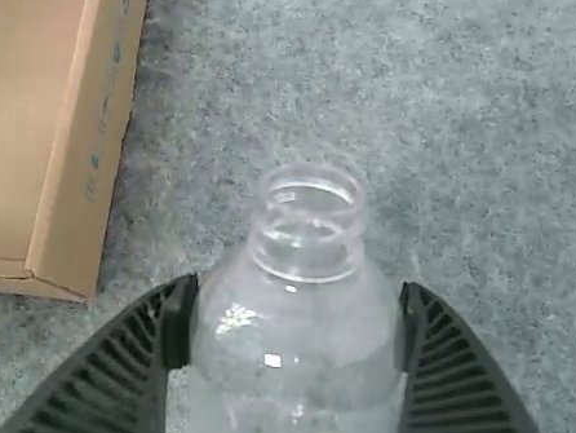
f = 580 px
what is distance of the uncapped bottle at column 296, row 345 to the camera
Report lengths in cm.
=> approx. 12.1 cm
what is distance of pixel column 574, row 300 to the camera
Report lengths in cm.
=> approx. 22.9 cm
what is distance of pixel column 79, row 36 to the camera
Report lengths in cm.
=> approx. 20.0 cm
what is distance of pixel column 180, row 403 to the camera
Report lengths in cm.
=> approx. 20.5 cm
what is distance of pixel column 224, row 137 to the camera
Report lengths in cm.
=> approx. 24.9 cm
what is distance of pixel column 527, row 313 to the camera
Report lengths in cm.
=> approx. 22.7 cm
